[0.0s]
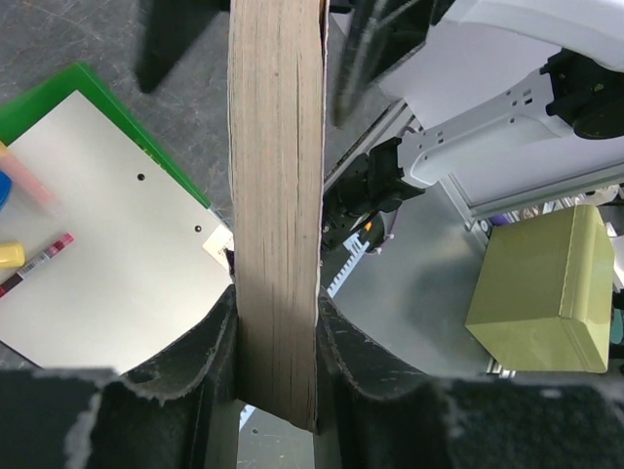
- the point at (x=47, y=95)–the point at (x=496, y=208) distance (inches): 33.0
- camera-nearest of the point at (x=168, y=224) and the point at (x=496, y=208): point at (x=168, y=224)
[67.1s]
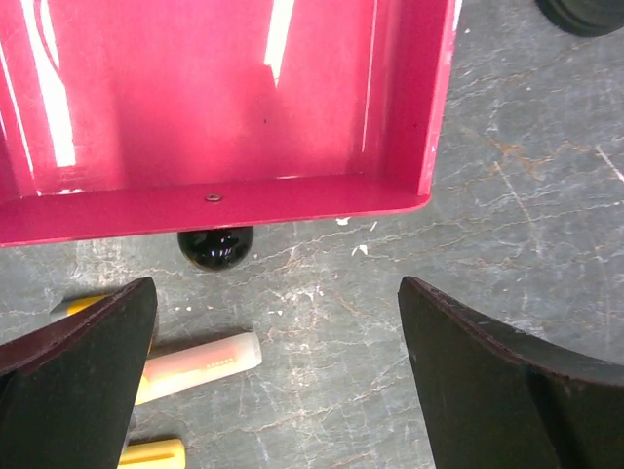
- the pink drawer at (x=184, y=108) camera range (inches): 6.4
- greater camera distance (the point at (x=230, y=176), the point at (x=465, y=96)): point at (x=465, y=96)
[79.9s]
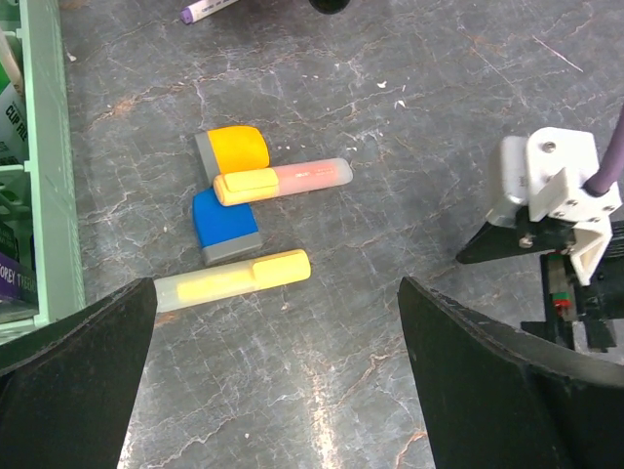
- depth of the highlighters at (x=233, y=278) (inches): 11.8
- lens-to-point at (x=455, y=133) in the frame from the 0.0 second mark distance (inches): 20.2
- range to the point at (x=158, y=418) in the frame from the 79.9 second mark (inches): 10.8
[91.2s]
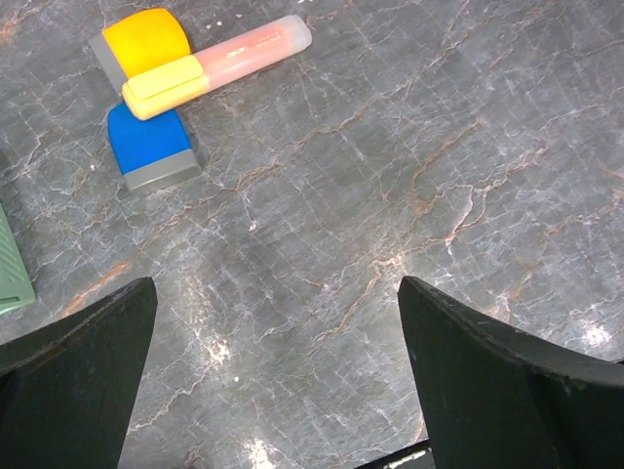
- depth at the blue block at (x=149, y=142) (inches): 9.3
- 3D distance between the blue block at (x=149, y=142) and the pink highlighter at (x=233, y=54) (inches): 2.8
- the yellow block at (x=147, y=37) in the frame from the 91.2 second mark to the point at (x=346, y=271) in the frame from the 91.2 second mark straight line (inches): 7.2
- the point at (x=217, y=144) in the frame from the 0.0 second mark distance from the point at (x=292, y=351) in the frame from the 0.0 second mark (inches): 19.7
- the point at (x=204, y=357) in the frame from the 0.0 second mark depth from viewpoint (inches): 3.2
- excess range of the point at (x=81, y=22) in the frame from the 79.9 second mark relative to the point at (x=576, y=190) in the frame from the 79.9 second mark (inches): 5.8
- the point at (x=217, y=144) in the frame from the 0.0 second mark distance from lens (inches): 22.5
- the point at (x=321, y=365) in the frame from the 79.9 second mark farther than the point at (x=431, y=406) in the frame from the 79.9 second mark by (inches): 7.7
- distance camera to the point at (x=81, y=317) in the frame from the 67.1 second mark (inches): 4.0
